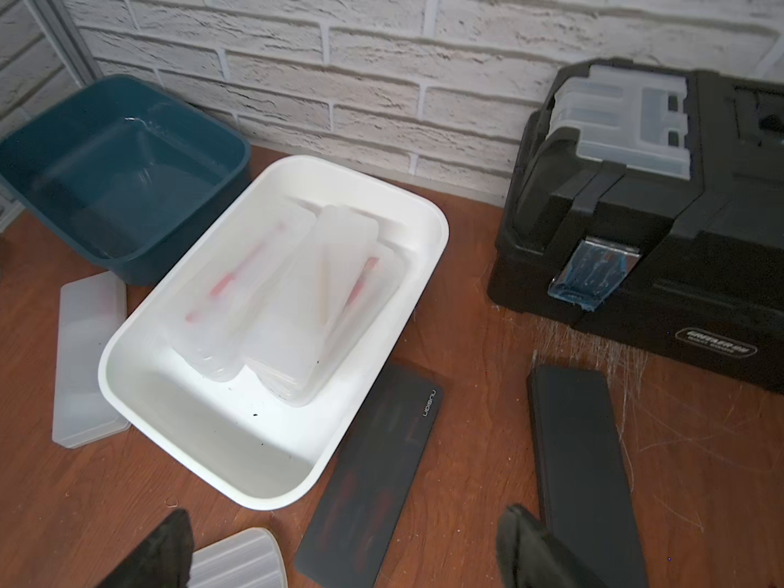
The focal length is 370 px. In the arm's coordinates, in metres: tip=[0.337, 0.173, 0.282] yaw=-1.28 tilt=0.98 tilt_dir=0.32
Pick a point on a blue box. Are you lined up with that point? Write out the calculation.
Blue box: at (128, 265)
Going straight down, the gripper lands at: (361, 539)
Error right in the image ≈ -0.270 m
Error up in the image ≈ 0.260 m
Image right, in the arm's axes = (cos(yaw), sin(yaw)) = (cos(-1.28), sin(-1.28)) = (0.287, -0.958)
Image up, in the arm's axes = (-sin(yaw), cos(yaw)) = (0.958, 0.287)
Move = error right · image right + error up · image up = -0.270 · (0.287, -0.958) + 0.260 · (0.958, 0.287) = (0.172, 0.333) m
Goal = tip + move = (0.337, 0.173) + (0.172, 0.333) = (0.509, 0.506) m
Distance to move = √(0.172² + 0.333²) = 0.375 m
Lined up (within 0.02 m)? 0.375 ≥ 0.02, so no
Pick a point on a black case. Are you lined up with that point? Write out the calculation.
Black case: at (375, 485)
Going straight down, the gripper lands at: (361, 539)
Error right in the image ≈ 0.013 m
Error up in the image ≈ 0.041 m
Image right, in the arm's axes = (cos(yaw), sin(yaw)) = (cos(-1.28), sin(-1.28)) = (0.287, -0.958)
Image up, in the arm's axes = (-sin(yaw), cos(yaw)) = (0.958, 0.287)
Move = error right · image right + error up · image up = 0.013 · (0.287, -0.958) + 0.041 · (0.958, 0.287) = (0.043, -0.001) m
Goal = tip + move = (0.337, 0.173) + (0.043, -0.001) = (0.380, 0.172) m
Distance to move = √(0.043² + (-0.001)²) = 0.043 m
Lined up (within 0.02 m)? 0.043 ≥ 0.02, so no
